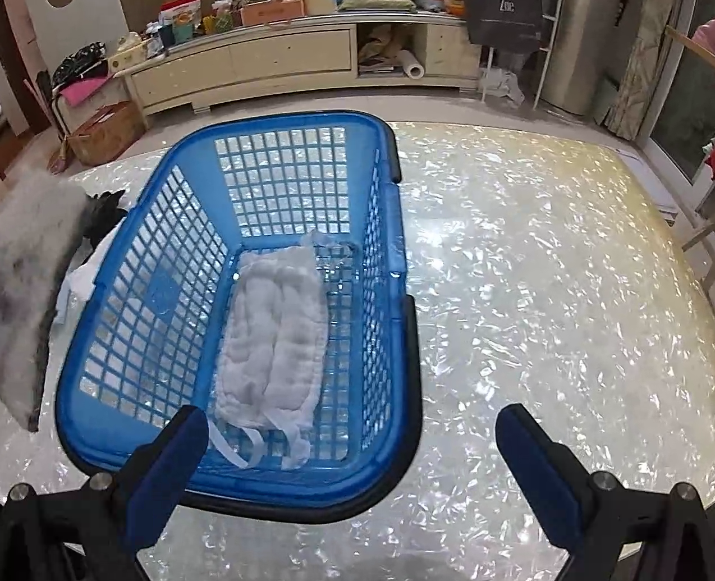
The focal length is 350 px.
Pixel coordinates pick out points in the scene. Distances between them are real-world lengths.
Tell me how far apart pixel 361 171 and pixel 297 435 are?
20.9cm

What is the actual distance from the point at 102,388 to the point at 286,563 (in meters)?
0.169

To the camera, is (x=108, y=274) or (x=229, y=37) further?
(x=229, y=37)

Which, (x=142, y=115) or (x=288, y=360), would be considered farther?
(x=142, y=115)

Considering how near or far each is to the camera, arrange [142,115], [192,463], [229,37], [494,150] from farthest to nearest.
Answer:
[142,115], [229,37], [494,150], [192,463]

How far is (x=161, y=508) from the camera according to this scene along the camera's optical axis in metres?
0.063

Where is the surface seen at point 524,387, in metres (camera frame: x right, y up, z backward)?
(0.138, -0.078, -0.252)

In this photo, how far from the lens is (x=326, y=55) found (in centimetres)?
125.9

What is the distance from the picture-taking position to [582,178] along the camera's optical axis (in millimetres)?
415

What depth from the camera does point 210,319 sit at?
0.929 ft

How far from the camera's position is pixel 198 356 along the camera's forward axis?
261 millimetres

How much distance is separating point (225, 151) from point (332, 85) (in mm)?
1406

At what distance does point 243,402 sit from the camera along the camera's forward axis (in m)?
0.233

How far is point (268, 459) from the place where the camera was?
0.719 feet

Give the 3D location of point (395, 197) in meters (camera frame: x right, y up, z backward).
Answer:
(0.021, 0.052, -0.187)

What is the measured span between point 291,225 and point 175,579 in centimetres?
33.5

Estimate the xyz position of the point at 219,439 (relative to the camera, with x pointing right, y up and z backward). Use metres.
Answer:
(-0.104, -0.112, -0.227)

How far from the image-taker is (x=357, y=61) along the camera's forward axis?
1.299 m

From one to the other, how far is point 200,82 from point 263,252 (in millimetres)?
1476

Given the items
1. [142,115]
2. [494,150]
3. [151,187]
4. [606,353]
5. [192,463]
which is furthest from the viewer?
[142,115]

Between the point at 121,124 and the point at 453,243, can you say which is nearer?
the point at 453,243

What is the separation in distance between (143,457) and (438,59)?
1.709 m

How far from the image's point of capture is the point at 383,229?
0.605 ft
